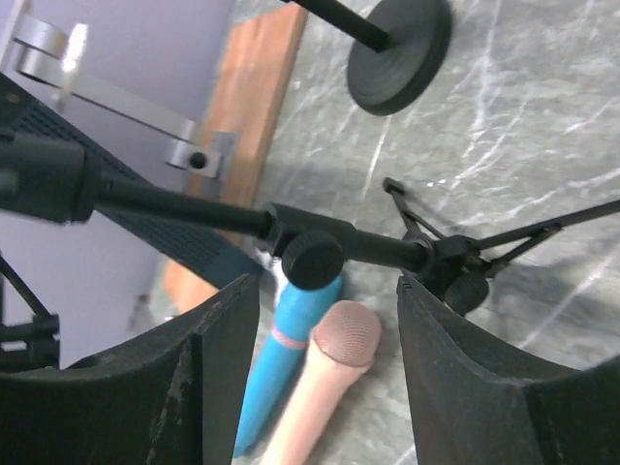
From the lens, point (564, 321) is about 0.209 m away.
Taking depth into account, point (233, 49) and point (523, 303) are 0.586 m apart.
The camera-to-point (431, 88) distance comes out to 0.318 m.
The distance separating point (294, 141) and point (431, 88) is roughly 0.194 m.
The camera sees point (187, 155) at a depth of 0.570 m.
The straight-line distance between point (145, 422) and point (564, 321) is 0.212 m.
